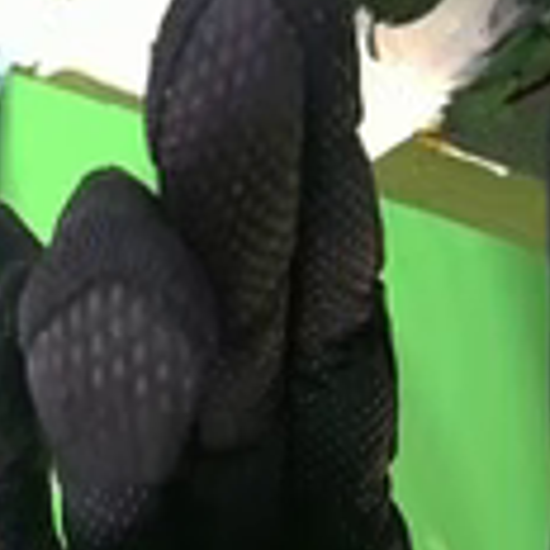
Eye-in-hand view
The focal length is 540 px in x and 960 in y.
### what depth is the spot at column 509, row 263 at
I need it in m.
Estimated at 1.22 m.

### From where this photo was taken, how far away is the spot at column 443, row 357 in m?
I'd say 1.20 m.

### Give me the direct distance from the spot at column 414, row 414 to the spot at column 414, row 471. I need it in m.
Approximately 0.07 m.

